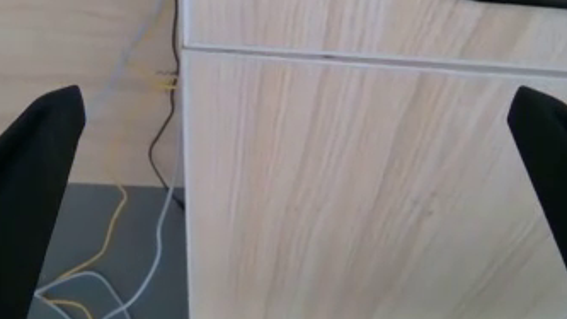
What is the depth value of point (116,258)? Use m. 1.194 m
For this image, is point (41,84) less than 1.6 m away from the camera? yes
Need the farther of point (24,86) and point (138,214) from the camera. point (138,214)
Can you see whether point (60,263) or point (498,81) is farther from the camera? point (60,263)
